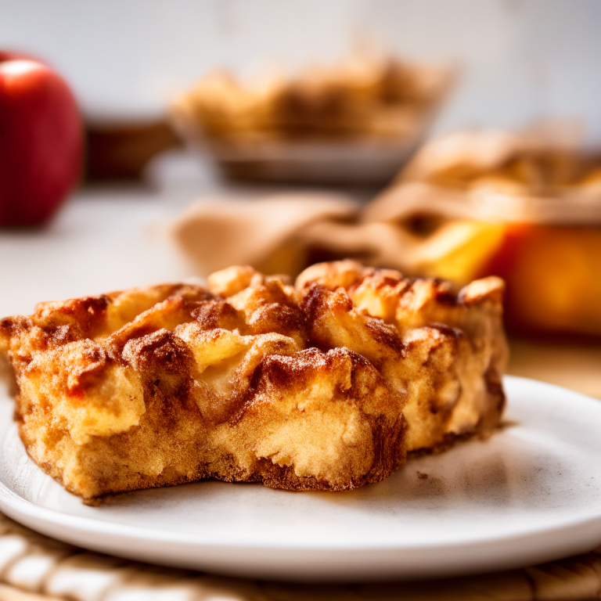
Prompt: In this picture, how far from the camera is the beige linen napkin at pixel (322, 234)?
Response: 646 millimetres

